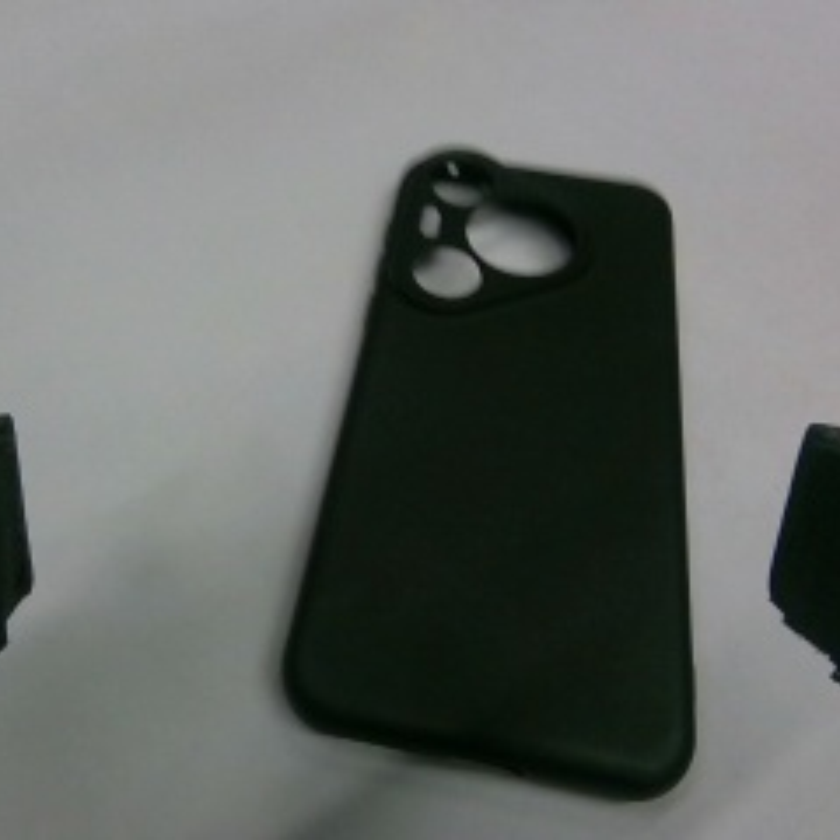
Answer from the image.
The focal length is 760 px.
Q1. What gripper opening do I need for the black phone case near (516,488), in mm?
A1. about 76 millimeters

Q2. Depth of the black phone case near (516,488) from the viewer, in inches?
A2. about 6.5 inches

